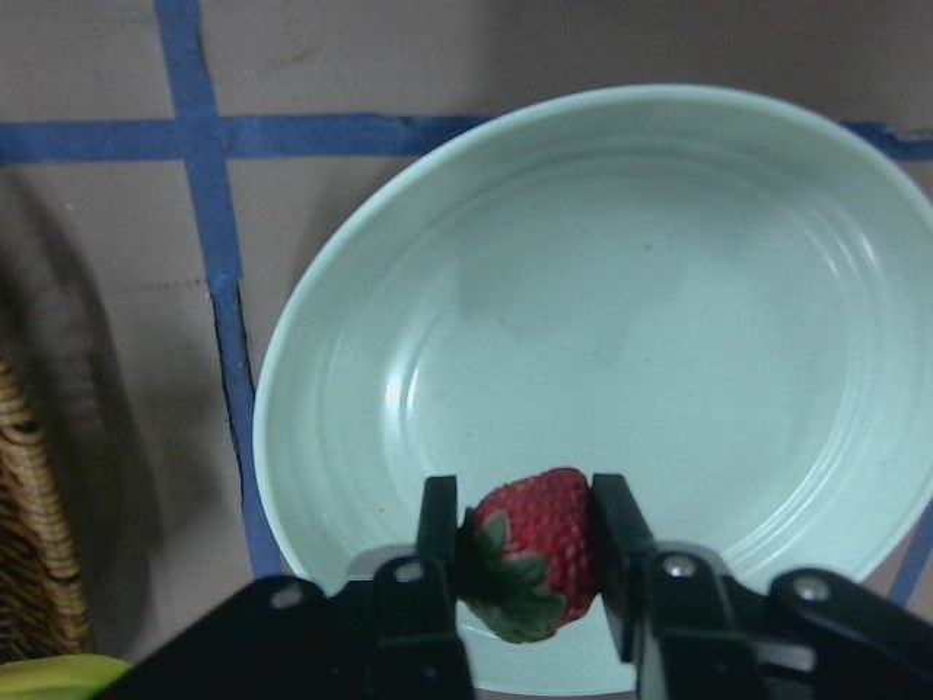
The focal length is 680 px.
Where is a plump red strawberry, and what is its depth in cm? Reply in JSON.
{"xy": [526, 576], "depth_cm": 13.1}
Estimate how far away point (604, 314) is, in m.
0.19
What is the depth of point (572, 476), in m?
0.15
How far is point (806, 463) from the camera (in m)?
0.22
